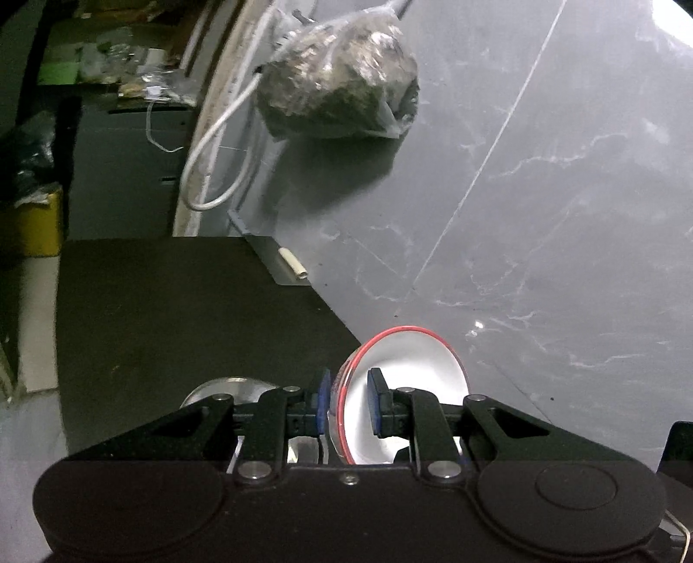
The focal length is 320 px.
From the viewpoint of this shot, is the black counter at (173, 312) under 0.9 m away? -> Yes.
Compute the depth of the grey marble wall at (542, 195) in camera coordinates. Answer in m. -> 0.336 m or so.
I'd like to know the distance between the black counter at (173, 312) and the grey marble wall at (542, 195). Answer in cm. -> The distance is about 53.4 cm.
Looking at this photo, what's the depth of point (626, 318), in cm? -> Close to 27.5 cm.
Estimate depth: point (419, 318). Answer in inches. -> That's 19.2 in.
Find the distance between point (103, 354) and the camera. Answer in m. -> Around 0.316 m.
